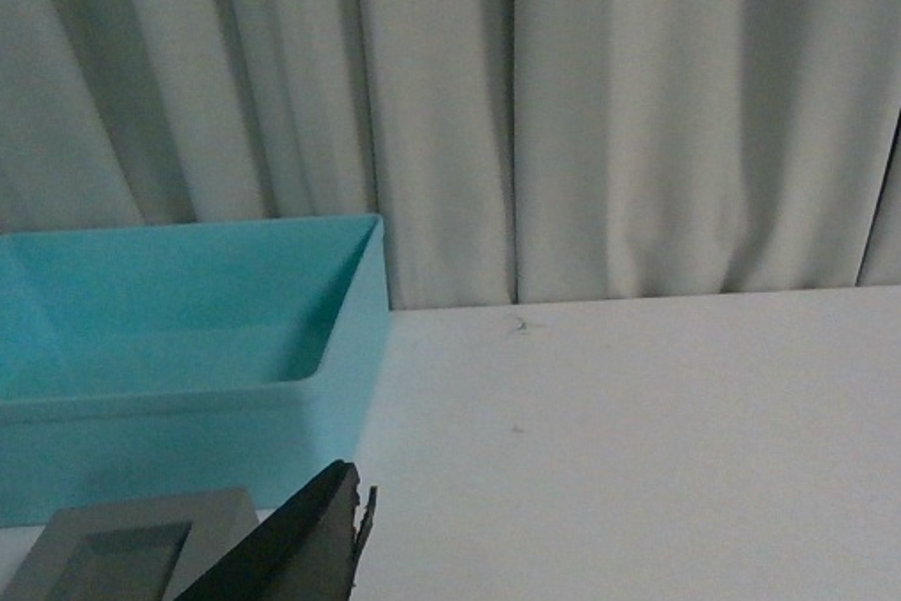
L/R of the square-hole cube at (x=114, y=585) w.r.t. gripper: Left.
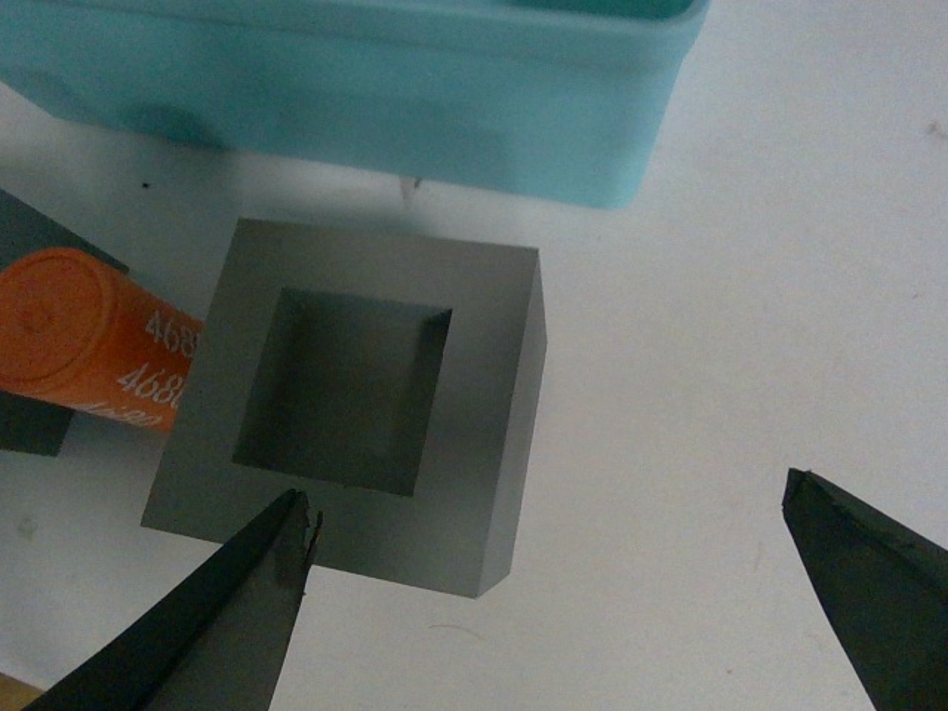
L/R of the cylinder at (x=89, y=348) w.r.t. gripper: Left.
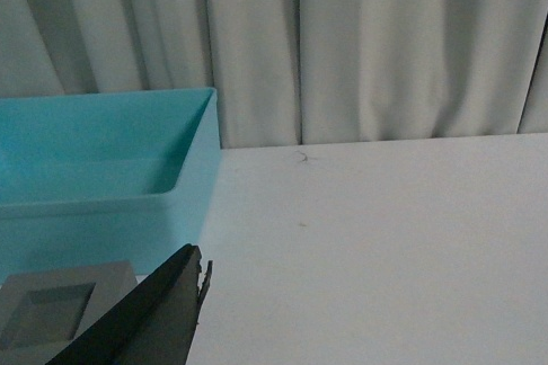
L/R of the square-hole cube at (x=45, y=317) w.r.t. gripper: Left.
